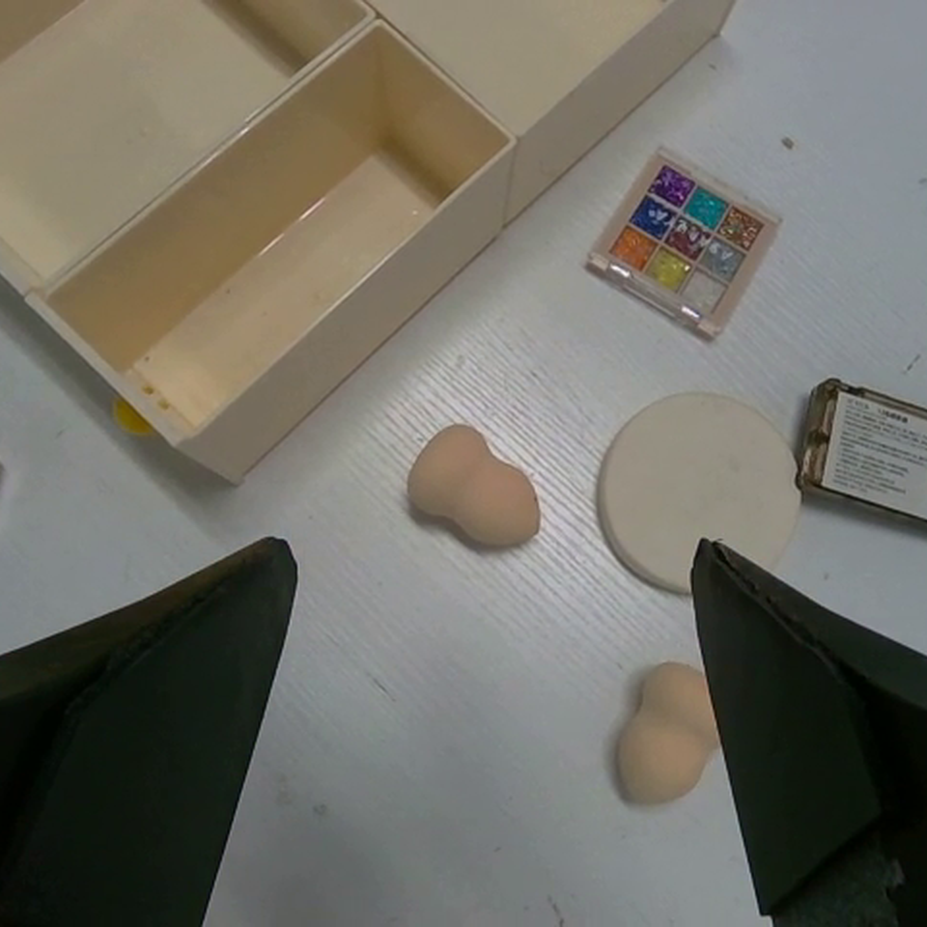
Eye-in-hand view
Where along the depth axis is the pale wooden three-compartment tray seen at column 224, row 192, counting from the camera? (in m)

Approx. 0.29 meters

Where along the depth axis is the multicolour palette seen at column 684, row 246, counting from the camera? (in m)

Approx. 0.36 meters

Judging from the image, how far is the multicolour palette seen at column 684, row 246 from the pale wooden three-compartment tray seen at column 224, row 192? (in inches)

Approx. 8 inches

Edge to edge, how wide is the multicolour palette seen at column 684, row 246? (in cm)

Approx. 7 centimeters

